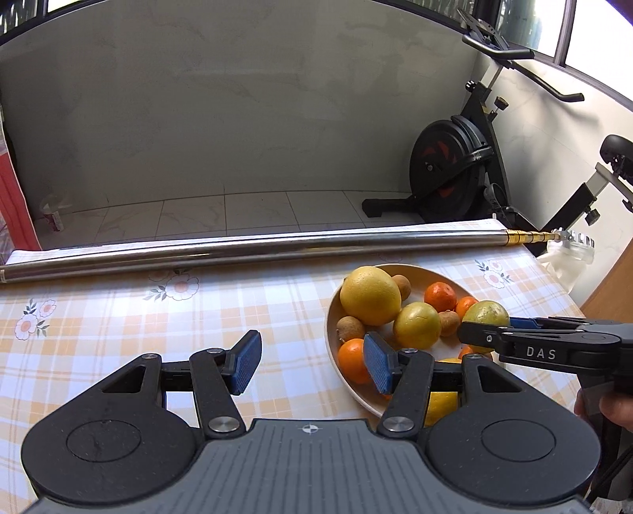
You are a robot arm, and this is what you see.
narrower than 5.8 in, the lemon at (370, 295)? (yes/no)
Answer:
Yes
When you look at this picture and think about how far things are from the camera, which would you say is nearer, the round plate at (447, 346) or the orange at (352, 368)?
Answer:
The orange
